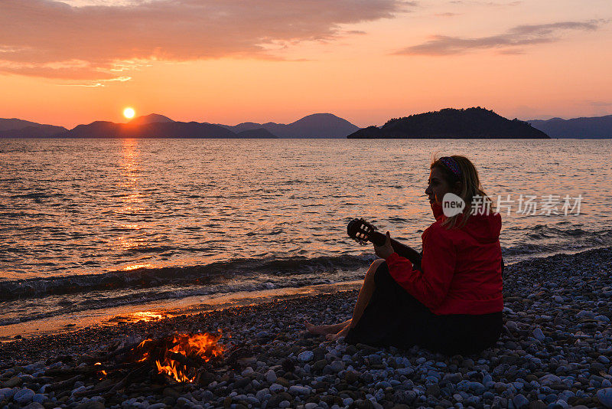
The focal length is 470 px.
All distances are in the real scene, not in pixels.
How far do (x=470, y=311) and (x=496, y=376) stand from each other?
0.77 metres

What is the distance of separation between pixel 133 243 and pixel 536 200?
27116 millimetres

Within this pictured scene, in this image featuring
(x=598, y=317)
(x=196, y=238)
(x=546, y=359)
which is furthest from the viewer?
(x=196, y=238)

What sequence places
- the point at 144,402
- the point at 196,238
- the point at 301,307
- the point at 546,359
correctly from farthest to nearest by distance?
the point at 196,238 > the point at 301,307 > the point at 546,359 > the point at 144,402

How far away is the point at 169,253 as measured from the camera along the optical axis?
16828 millimetres

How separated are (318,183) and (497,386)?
40.3 metres

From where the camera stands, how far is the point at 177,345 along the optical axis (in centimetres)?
579

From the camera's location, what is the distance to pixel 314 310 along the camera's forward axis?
398 inches

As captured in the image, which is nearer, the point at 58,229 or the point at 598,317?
the point at 598,317

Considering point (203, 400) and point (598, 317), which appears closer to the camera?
point (203, 400)

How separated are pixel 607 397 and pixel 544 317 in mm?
3036

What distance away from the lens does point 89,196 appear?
3572 centimetres

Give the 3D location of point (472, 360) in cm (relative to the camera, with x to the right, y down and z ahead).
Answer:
(196, 184, 555)

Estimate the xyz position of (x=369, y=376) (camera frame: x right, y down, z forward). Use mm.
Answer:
(701, 1907, 5219)

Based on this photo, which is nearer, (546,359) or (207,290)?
(546,359)

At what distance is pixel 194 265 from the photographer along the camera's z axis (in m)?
15.1

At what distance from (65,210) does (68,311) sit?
751 inches

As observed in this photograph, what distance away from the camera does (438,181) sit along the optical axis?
16.8ft

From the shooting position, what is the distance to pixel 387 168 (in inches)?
2630

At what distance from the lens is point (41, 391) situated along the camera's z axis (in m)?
5.24

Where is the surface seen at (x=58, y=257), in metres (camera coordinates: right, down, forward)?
(-8.48, 1.82, 16.11)

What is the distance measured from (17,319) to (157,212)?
1721 centimetres

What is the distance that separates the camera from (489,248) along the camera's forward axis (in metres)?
5.10
